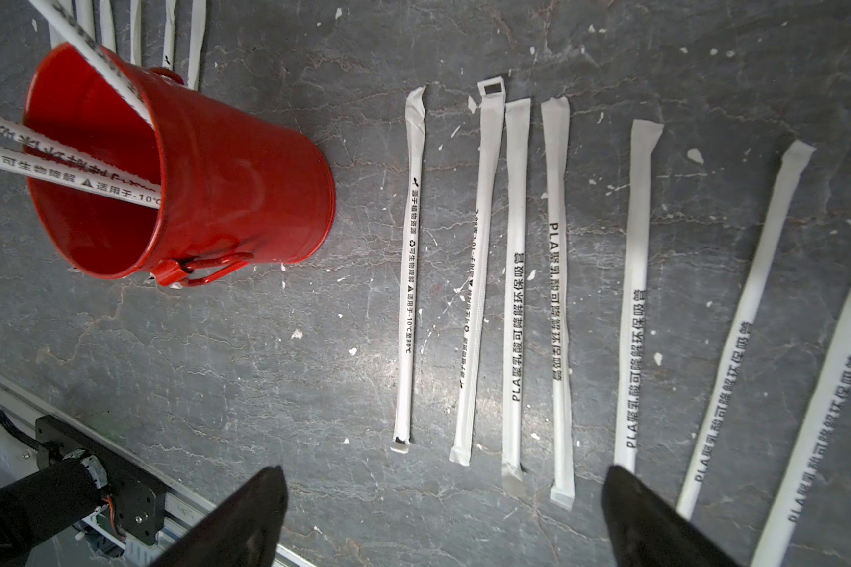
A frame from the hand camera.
Suppose a hand presses on the camera-view left side of the straw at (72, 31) and shoves it sideways; will the straw go away from the gripper or toward the gripper? Toward the gripper
To back away from the straw, should the gripper move toward the right or left side of the image? Right
